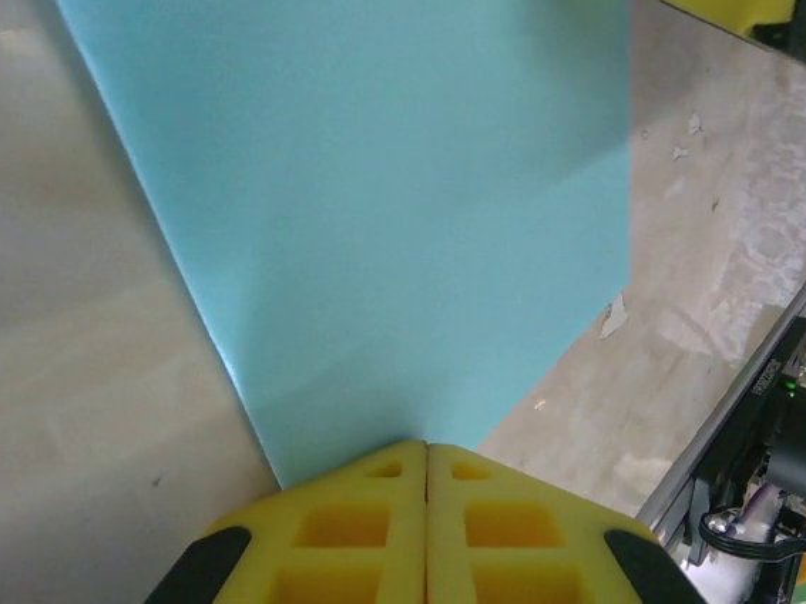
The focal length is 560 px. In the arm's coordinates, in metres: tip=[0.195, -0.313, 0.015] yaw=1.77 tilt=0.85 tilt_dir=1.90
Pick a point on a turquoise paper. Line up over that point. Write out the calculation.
Turquoise paper: pixel (369, 113)
Where the gripper would land: (415, 464)
Offset right in the picture ≈ -0.009 m
Offset up in the picture ≈ 0.059 m
Picture right, in the arm's axes = (cos(yaw), sin(yaw)) = (cos(1.77), sin(1.77)) = (-0.198, 0.980)
Picture up, in the arm's axes = (-sin(yaw), cos(yaw)) = (-0.980, -0.198)
Move = offset right × picture right + offset up × picture up = -0.009 × (-0.198, 0.980) + 0.059 × (-0.980, -0.198) = (-0.056, -0.021) m
New position = tip + move = (0.195, -0.313) + (-0.056, -0.021) = (0.139, -0.334) m
Length of the move = √((-0.056)² + (-0.021)²) = 0.060 m
Lined up already (within 0.02 m)? 0.060 ≥ 0.02, so no
